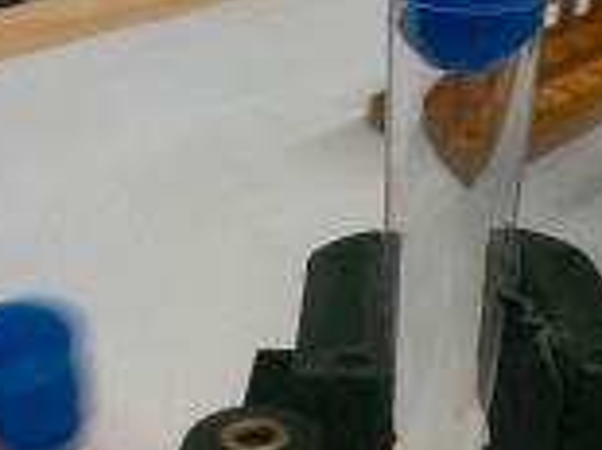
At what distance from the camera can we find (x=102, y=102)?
39.0 centimetres

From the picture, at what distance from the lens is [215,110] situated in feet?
1.281

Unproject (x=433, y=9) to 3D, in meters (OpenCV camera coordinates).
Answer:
(0.011, -0.017, 0.068)

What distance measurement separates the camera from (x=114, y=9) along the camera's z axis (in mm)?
520

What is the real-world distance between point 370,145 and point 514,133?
0.301m

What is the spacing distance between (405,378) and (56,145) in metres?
0.299

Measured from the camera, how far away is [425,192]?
7.7 centimetres

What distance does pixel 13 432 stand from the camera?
0.349 feet

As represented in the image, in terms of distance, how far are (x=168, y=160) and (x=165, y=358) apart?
0.371 ft

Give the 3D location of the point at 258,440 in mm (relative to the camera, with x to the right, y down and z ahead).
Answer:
(-4, 19, 73)

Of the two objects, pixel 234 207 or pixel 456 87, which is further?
pixel 234 207

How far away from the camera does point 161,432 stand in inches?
9.52

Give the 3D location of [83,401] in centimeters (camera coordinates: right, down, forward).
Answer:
(-2.9, 2.4, 11.3)

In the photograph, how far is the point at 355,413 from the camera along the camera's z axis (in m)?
0.078

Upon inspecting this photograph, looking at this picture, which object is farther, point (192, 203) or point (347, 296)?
point (192, 203)

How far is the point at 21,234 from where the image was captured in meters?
0.311

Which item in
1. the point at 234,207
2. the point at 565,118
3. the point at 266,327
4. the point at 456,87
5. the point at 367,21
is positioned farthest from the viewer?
the point at 367,21

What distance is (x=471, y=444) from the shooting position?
0.090m

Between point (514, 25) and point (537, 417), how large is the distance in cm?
3.7

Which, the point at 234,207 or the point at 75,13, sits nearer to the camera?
the point at 234,207

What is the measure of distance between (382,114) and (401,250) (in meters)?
0.303

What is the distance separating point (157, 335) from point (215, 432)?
0.206 meters

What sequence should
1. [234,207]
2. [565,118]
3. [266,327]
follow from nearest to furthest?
[266,327]
[234,207]
[565,118]
